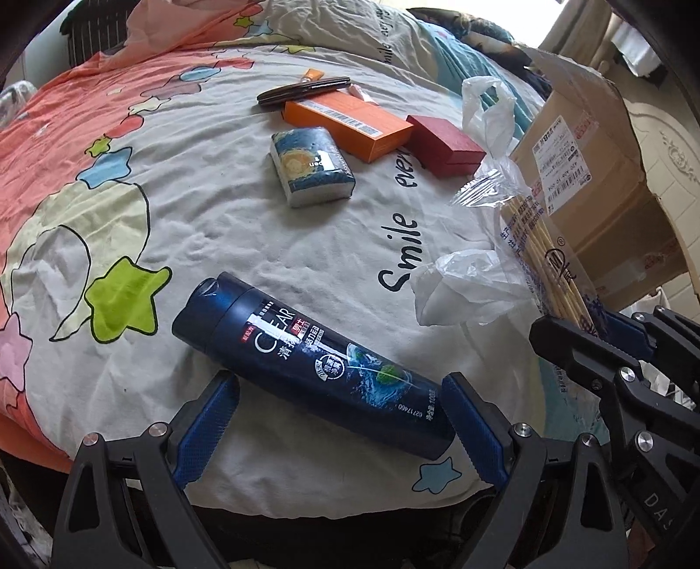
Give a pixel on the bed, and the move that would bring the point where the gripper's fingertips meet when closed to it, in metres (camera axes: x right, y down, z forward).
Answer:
[219,210], offset (-0.078, -0.093, 0.025)

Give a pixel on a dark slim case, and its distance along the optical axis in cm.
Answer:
(301,90), 18.9 cm

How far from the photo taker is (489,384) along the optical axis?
15.2cm

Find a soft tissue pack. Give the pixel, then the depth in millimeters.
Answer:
(312, 164), 161 millimeters

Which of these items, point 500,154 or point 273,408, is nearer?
point 273,408

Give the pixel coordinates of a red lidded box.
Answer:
[444, 144]

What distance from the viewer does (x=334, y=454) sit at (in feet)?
0.382

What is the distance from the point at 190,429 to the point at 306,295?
94 millimetres

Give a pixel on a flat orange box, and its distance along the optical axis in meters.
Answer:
[350, 120], 0.190 meters

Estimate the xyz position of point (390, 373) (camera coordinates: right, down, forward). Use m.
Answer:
(0.022, 0.032, 0.113)

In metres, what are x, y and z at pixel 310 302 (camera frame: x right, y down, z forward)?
(-0.016, 0.001, 0.146)

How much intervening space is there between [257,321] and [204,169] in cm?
14.1

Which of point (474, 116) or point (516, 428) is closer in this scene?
point (516, 428)

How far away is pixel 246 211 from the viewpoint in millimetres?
160

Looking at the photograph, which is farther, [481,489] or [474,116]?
[474,116]

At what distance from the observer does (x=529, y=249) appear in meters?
0.084

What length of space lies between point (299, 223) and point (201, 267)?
0.067m

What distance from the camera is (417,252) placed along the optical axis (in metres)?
0.183

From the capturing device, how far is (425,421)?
0.107 metres

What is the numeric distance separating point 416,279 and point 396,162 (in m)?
0.160

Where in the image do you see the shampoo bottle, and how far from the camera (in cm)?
(306,359), 10.4 cm

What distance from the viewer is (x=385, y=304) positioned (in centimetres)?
15.9

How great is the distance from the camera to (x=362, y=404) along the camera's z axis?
10.3cm
